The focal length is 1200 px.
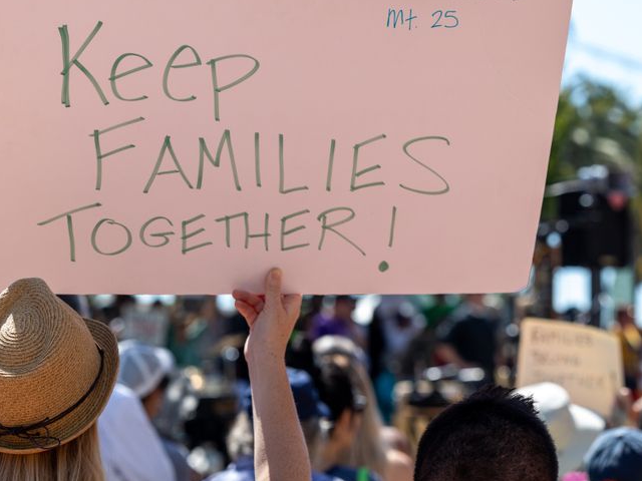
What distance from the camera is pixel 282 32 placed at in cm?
241

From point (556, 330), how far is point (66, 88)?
12.4ft

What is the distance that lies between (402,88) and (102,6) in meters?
0.62

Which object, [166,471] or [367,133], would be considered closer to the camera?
[367,133]

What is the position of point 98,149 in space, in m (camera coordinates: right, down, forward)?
(-0.45, -0.18, 2.41)

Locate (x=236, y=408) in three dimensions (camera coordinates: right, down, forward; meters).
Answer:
(-0.68, 1.35, 9.61)

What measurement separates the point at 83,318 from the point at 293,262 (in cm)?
48

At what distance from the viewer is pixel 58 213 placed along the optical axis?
2.41 m

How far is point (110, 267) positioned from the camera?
2.46m

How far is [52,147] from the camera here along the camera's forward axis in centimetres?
239

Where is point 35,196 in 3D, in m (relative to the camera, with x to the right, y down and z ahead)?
(-0.57, -0.09, 2.40)

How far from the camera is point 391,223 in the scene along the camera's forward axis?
251 centimetres

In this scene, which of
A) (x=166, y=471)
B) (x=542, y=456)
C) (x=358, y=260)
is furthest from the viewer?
(x=166, y=471)

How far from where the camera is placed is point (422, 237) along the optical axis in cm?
252

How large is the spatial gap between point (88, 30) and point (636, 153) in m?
31.3

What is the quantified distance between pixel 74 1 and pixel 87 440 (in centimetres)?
87

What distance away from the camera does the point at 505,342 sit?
570 inches

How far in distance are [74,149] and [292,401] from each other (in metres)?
0.67

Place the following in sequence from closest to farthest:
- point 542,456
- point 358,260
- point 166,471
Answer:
point 542,456 → point 358,260 → point 166,471

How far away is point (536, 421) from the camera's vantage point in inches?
86.0

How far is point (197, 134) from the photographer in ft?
7.96

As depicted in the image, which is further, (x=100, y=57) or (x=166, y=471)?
(x=166, y=471)
